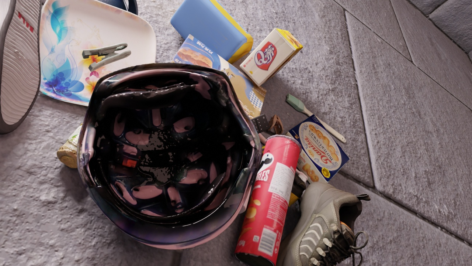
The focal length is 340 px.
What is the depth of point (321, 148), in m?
0.782
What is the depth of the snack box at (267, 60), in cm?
78.8
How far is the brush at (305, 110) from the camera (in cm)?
91.3
